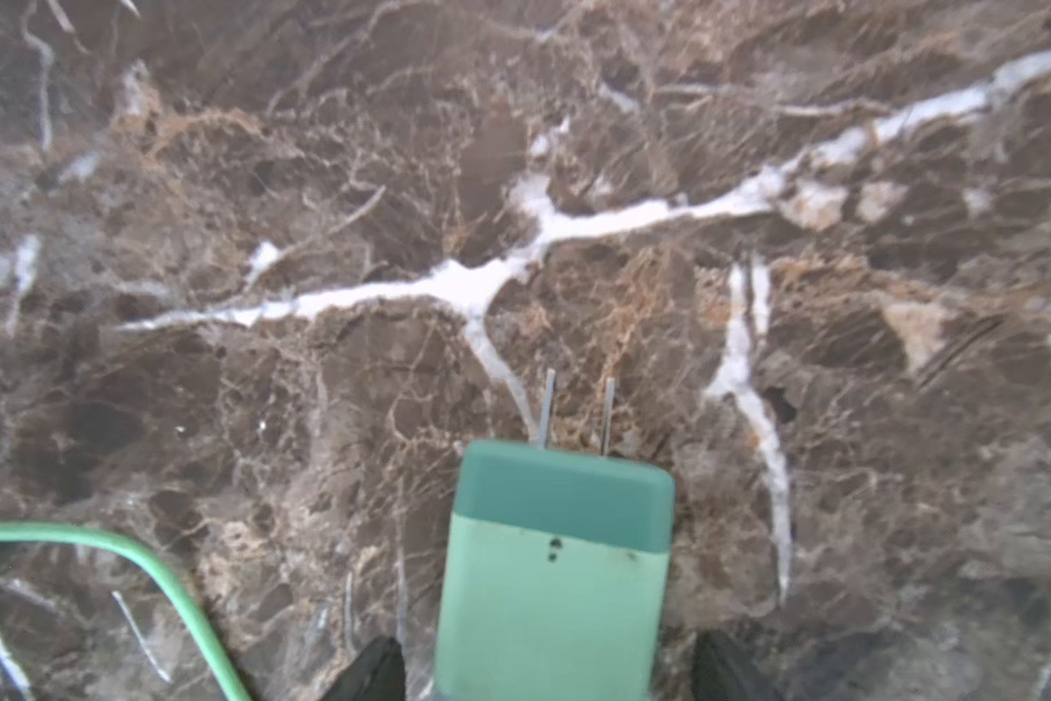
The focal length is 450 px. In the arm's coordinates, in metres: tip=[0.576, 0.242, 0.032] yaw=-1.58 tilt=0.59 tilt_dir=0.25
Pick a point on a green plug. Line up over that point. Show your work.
Green plug: pixel (554, 594)
Going straight down, the gripper lands at: (544, 657)
Error right in the picture: about 0.004 m
Error up in the picture: about 0.016 m
Picture right, in the arm's axes = (cos(yaw), sin(yaw)) = (cos(-1.58), sin(-1.58)) = (-0.009, -1.000)
Picture up, in the arm's axes = (-sin(yaw), cos(yaw)) = (1.000, -0.009)
Move = error right * picture right + error up * picture up = 0.004 * (-0.009, -1.000) + 0.016 * (1.000, -0.009) = (0.016, -0.004) m
Target = tip + move = (0.576, 0.242) + (0.016, -0.004) = (0.592, 0.238) m
Distance to move = sqrt(0.016^2 + (-0.004)^2) = 0.016 m
Lined up to begin with (within 0.02 m)? 0.016 < 0.02, so yes
